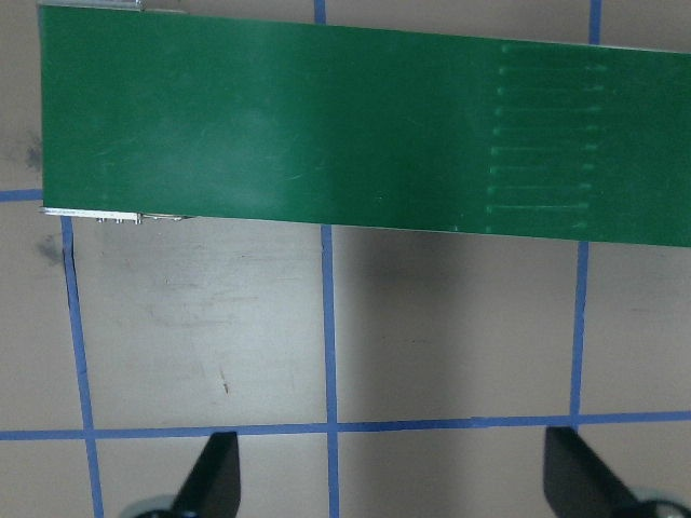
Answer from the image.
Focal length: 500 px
What is the distance between the camera and the spot at (646, 461)? Use centimetres. Tell me briefly. Answer: Somewhere near 50.5 centimetres.
The spot at (7, 101) to the spot at (545, 173), how far? Use centimetres. Answer in a sentence. Answer: I'd say 47.0 centimetres.
Is the spot at (327, 251) at less than 19 centimetres from the camera? Yes or no? Answer: no
